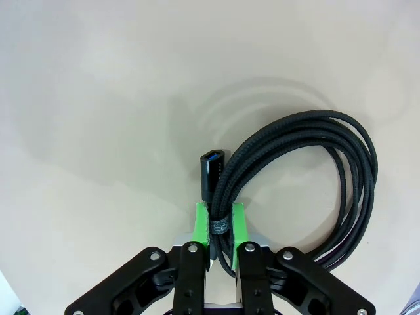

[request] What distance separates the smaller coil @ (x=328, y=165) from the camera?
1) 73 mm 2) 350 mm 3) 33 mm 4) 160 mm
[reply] 4
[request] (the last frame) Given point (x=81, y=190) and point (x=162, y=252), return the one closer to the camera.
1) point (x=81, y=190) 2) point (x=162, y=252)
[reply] 2
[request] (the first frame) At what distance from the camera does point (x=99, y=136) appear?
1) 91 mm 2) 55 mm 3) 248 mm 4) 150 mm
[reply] 4
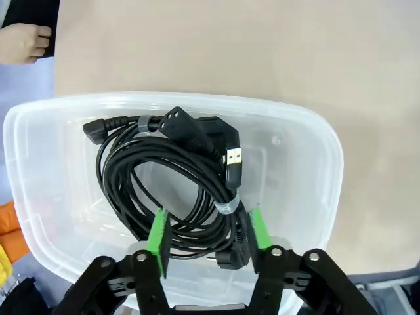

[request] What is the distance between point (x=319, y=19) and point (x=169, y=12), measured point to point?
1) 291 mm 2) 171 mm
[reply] 2
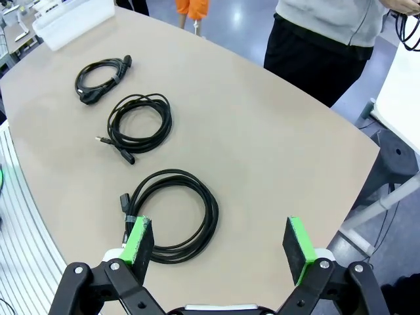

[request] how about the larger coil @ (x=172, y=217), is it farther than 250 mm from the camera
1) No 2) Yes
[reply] 2
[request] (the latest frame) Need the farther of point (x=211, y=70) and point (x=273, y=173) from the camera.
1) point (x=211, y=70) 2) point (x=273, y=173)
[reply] 1
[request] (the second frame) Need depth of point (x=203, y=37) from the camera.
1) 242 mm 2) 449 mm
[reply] 1
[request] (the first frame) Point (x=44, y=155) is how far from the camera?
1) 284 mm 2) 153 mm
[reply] 2
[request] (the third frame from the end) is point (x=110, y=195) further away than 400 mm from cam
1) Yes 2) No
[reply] 2
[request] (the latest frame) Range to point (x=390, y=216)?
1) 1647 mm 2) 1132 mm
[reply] 2
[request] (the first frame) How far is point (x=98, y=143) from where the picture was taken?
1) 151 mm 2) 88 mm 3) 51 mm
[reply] 1
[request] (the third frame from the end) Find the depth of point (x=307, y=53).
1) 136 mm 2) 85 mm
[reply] 1
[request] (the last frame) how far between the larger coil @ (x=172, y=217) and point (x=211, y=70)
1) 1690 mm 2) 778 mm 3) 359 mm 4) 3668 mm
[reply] 3
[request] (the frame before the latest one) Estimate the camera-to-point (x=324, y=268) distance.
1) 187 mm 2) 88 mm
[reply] 2
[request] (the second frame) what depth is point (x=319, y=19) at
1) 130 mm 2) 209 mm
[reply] 2
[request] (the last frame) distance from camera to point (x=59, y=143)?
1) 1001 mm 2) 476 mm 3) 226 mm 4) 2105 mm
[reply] 2
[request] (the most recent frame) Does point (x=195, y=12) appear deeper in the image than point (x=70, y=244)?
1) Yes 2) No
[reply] 1
